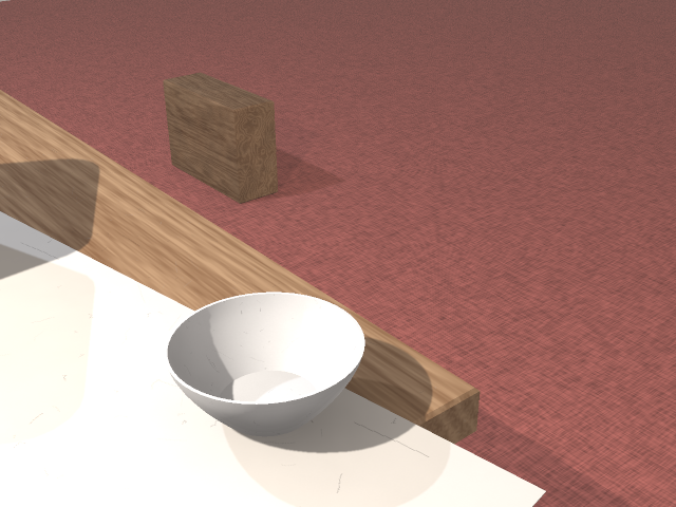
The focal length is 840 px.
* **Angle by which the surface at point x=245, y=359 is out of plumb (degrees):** 39°
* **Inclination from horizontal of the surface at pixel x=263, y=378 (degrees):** 0°
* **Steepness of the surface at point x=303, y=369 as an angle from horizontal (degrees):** 50°
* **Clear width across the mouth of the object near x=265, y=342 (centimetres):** 9.1 centimeters
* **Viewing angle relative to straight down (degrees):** 63°
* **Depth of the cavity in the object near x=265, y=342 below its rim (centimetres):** 3.4 centimeters
